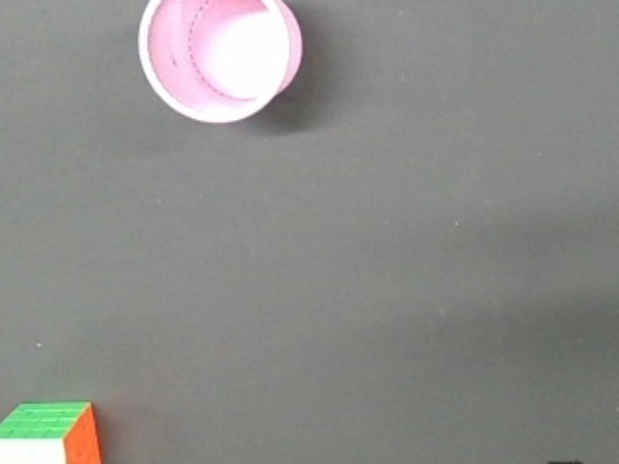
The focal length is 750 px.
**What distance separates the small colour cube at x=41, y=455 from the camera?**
22.8 in

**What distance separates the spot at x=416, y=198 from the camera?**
22.0 in

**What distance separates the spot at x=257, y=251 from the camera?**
23.0 in

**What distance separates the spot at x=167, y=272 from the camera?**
23.5 in

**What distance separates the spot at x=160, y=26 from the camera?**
18.7 in

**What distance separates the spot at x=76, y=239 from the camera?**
23.5 in

